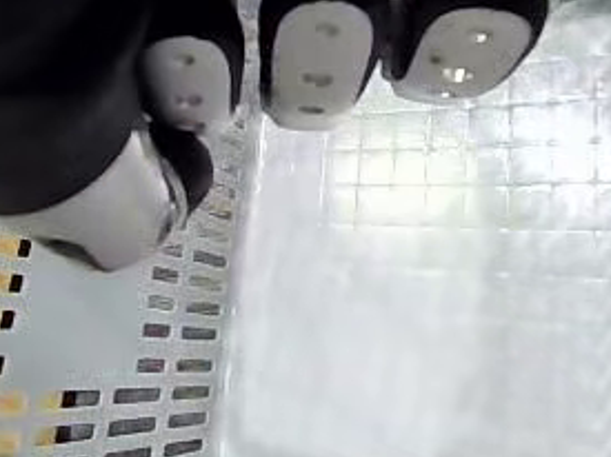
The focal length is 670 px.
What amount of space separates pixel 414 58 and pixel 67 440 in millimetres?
239

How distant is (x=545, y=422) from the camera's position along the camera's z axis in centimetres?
33.6

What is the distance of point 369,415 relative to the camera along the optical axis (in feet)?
1.175

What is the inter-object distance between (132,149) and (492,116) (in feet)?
0.962

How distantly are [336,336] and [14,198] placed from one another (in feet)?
0.988

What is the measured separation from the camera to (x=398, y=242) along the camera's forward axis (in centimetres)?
36.5

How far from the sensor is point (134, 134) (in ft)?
0.280

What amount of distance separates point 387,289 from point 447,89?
0.876 feet

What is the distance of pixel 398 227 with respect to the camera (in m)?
0.365

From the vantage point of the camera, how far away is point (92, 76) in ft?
0.217

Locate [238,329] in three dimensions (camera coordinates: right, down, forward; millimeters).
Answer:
(-38, 56, 382)

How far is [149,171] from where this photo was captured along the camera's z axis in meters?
0.093

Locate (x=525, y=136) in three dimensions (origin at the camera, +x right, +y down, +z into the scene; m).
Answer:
(0.106, -0.047, 0.346)

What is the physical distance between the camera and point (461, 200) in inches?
14.04

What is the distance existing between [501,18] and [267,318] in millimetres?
305

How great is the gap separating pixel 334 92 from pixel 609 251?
272mm

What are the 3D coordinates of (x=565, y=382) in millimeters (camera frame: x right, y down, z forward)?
(114, 67, 335)

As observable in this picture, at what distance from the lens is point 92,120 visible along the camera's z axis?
7.1cm
